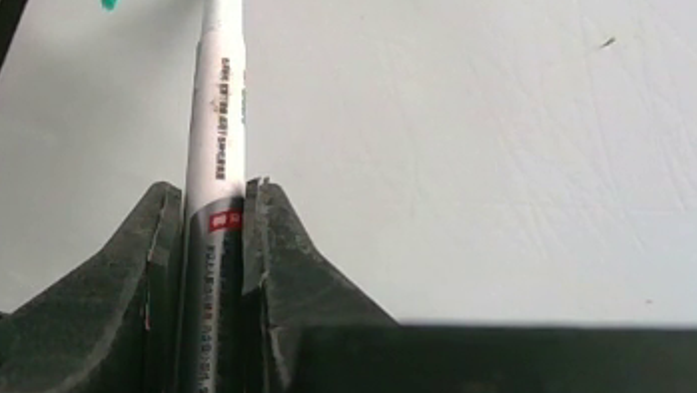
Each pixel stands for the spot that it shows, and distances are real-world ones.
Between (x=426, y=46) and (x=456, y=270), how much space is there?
3.51 inches

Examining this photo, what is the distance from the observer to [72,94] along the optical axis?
216 millimetres

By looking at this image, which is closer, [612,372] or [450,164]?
[612,372]

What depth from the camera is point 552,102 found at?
0.235 m

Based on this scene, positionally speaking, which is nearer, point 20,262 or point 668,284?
point 20,262

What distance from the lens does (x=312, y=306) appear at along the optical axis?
9.5 centimetres

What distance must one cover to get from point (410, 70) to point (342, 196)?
0.155ft

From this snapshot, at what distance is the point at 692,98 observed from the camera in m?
0.241

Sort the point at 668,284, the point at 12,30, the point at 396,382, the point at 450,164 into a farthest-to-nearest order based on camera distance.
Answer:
the point at 668,284
the point at 450,164
the point at 12,30
the point at 396,382

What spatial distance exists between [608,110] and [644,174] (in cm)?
3.0

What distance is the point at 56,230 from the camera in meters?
0.251

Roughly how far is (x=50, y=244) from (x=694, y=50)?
18.7 centimetres

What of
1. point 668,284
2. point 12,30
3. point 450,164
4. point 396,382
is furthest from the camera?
point 668,284

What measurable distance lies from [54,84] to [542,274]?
0.163 metres

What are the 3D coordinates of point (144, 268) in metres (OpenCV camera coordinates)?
(-0.025, 0.009, 0.107)

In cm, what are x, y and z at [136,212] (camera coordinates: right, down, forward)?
(-3.3, 0.2, 13.4)

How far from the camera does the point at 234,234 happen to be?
0.136m

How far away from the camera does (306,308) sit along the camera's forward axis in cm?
9.5

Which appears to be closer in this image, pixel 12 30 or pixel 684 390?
pixel 684 390

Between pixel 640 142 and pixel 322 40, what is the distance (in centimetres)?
9.8

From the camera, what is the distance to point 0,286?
0.265 meters

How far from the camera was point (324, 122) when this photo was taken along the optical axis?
0.231 m

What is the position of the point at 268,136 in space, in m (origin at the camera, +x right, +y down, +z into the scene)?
(-0.022, -0.016, 0.232)
